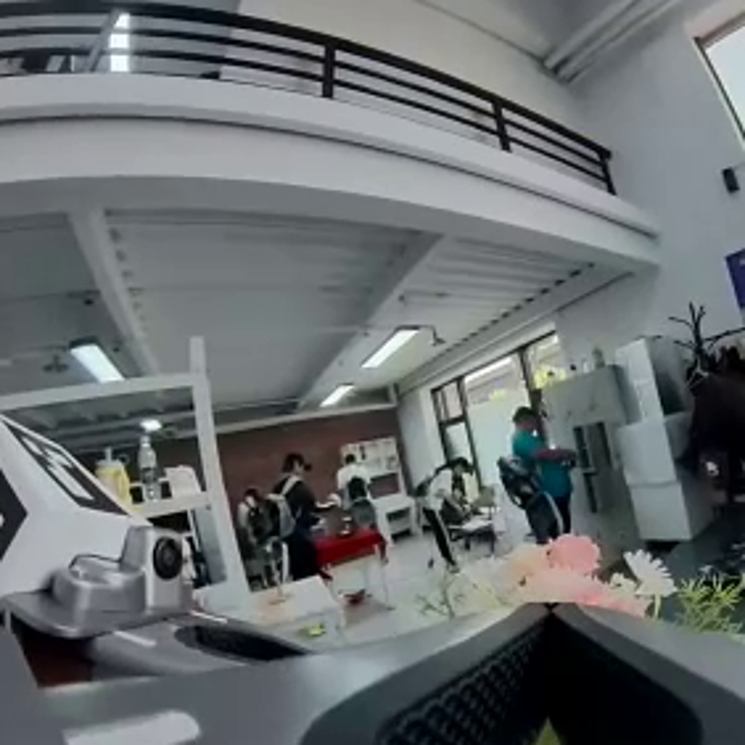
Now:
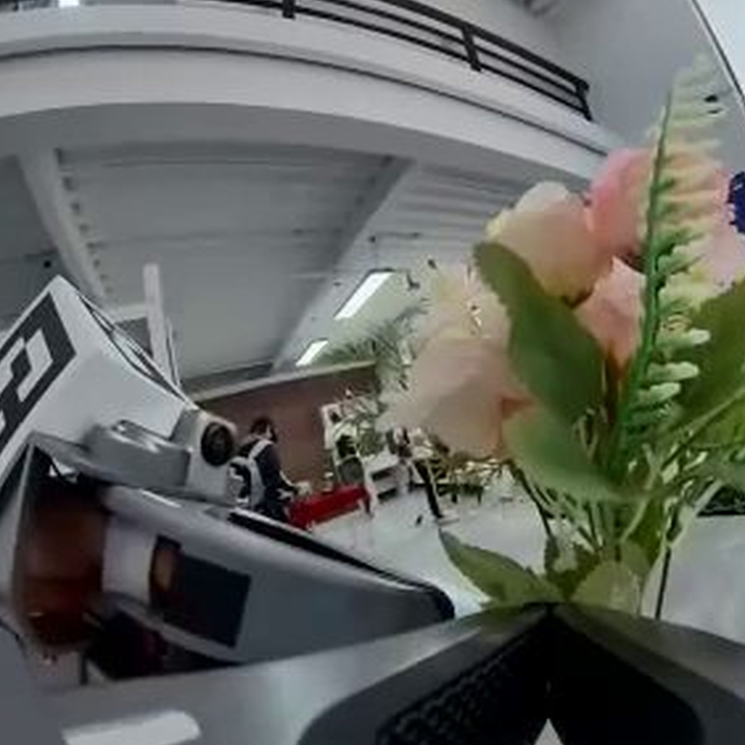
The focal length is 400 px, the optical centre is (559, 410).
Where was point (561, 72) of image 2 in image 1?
[585, 142]
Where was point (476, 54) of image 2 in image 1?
[505, 127]
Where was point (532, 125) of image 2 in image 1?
[554, 200]
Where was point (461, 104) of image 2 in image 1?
[486, 182]
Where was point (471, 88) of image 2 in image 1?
[497, 167]
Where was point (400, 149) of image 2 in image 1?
[428, 225]
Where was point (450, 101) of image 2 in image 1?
[476, 179]
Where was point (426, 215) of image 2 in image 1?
[454, 277]
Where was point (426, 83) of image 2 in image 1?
[454, 162]
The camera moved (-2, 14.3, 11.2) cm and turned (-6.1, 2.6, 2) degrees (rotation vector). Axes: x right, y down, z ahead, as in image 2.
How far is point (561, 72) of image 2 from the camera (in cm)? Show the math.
Same point in image 1: (585, 142)
Lens distortion: too large to triangulate
Depth by eye ≈ 295.4 cm
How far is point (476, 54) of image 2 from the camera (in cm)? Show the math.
Same point in image 1: (505, 127)
Lens distortion: too large to triangulate
Depth by eye ≈ 227.8 cm
